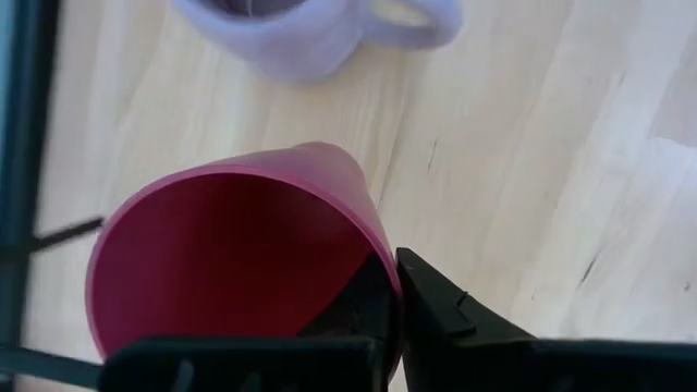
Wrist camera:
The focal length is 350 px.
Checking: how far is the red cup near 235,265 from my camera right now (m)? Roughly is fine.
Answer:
0.14 m
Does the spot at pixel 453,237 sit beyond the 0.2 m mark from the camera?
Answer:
yes
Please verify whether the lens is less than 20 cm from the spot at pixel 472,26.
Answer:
no
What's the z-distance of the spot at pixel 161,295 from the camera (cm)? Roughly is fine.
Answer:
11 cm
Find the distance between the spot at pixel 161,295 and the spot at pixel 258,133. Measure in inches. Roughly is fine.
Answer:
8 in
